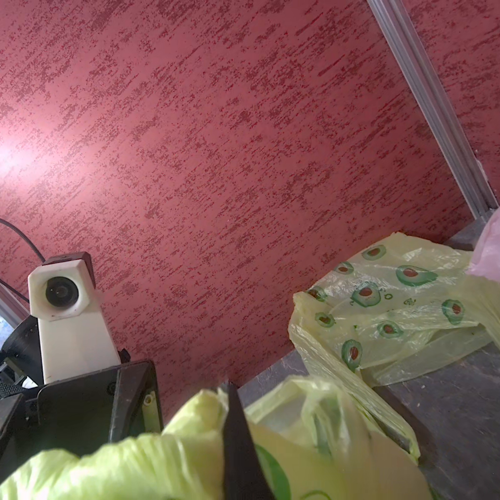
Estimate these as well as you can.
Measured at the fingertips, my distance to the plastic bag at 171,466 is 40 millimeters.
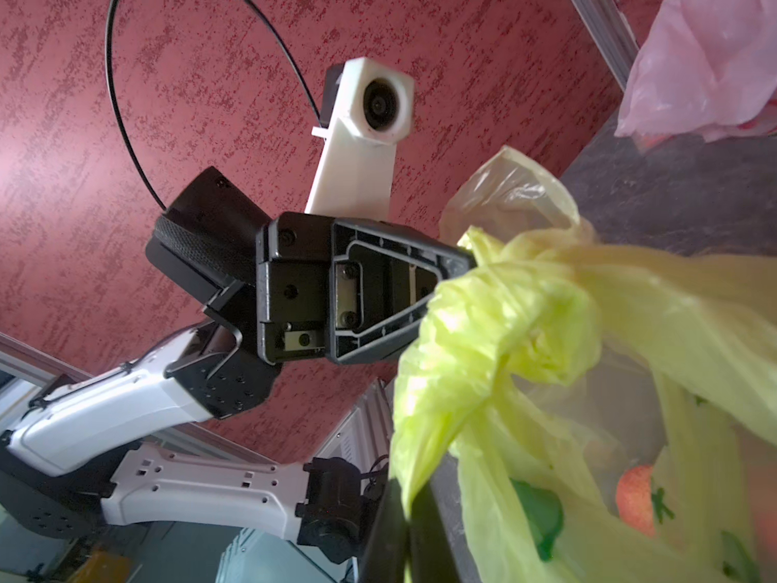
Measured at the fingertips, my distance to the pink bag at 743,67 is 420 millimeters.
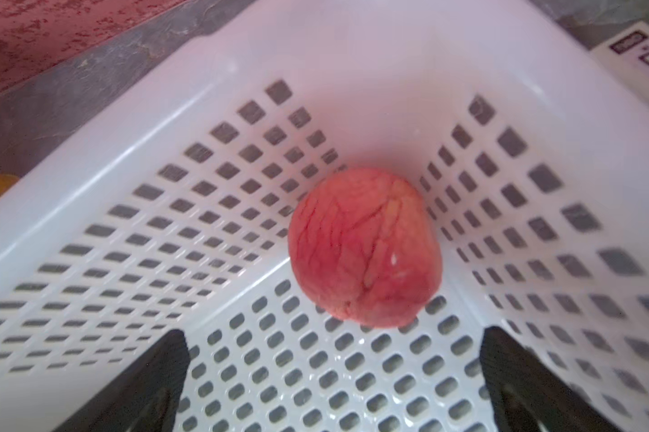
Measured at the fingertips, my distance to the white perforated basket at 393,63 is 83 millimeters.
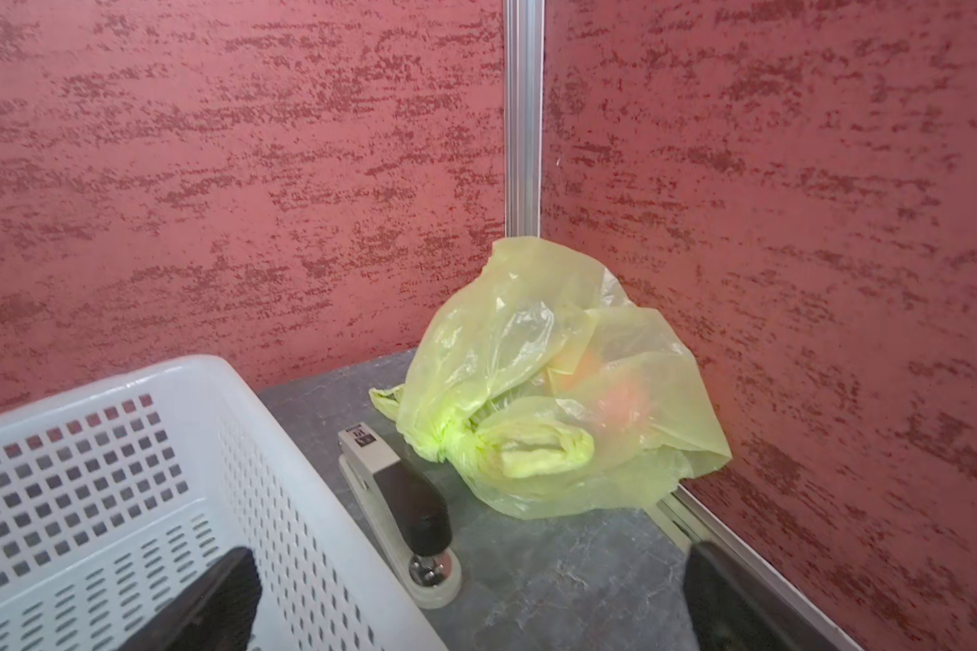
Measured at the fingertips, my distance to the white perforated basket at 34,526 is 346 millimeters.
